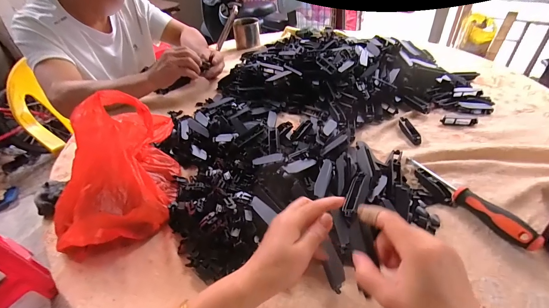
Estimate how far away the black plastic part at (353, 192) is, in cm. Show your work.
Edge pixels: (360, 172), (347, 217)
Real size ~ 6.4 cm
Size in pixels = sqrt((360 - 347)**2 + (217 - 172)**2) = 47 px
Focal length ~ 270 px
Depth = focal length * real size / size in pixels = 270 * 6.4 / 47 = 36.8 cm
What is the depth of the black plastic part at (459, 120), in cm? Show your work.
Edge pixels: (440, 120), (478, 121)
Real size ~ 7.8 cm
Size in pixels = sqrt((478 - 440)**2 + (121 - 120)**2) = 38 px
Depth = focal length * real size / size in pixels = 270 * 7.8 / 38 = 55.4 cm
